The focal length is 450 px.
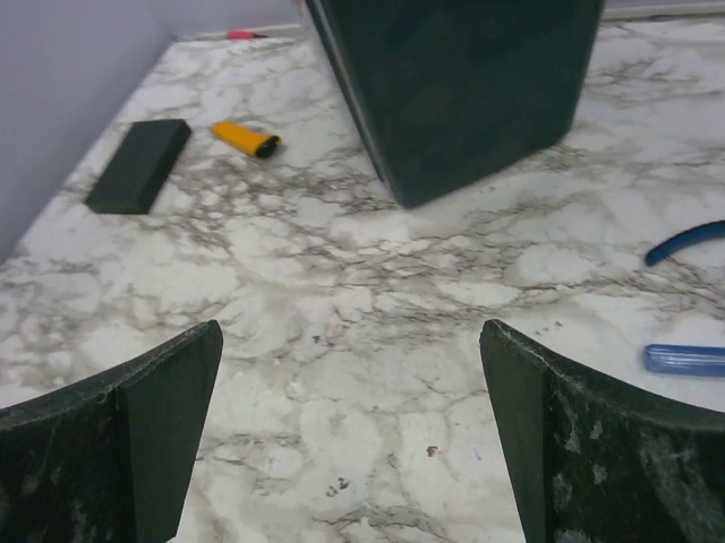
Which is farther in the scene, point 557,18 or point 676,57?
point 676,57

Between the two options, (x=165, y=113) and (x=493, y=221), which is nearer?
(x=493, y=221)

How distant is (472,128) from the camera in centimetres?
41.4

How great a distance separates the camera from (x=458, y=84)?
1.204ft

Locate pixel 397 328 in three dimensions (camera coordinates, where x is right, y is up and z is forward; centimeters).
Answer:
(3.0, -5.2, 42.5)

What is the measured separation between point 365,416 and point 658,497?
0.346 metres

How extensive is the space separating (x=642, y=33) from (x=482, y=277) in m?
0.393

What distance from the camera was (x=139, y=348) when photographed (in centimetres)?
49.1

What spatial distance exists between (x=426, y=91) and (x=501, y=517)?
1.104ft

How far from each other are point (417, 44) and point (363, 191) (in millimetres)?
216

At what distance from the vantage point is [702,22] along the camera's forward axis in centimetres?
52.4

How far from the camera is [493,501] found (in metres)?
0.334

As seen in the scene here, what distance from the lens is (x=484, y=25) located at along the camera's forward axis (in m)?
0.330

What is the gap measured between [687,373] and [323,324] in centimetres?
31.2

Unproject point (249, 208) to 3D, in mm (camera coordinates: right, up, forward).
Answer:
(-146, 83, 556)

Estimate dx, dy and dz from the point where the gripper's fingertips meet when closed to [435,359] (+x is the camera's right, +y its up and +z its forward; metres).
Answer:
(0.069, -0.057, 0.252)

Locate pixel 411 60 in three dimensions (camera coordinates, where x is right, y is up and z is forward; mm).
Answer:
(34, 162, 333)

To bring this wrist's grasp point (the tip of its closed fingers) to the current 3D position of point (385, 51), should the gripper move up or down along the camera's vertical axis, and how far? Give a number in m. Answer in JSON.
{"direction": "up", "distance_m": 0.181}

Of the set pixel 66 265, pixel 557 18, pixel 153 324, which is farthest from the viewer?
pixel 66 265

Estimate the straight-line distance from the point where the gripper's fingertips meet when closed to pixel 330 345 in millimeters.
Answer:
291

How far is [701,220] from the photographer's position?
402 mm

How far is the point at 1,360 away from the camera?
0.536m

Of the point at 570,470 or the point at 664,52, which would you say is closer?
the point at 570,470

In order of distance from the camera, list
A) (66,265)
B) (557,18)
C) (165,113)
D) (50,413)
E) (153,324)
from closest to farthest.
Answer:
(50,413) → (557,18) → (153,324) → (66,265) → (165,113)

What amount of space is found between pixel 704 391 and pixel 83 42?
3.133 feet

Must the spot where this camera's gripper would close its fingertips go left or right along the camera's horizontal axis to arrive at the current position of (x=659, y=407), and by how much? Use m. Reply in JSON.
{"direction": "right", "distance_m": 0.056}

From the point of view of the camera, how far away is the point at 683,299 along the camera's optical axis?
372 mm
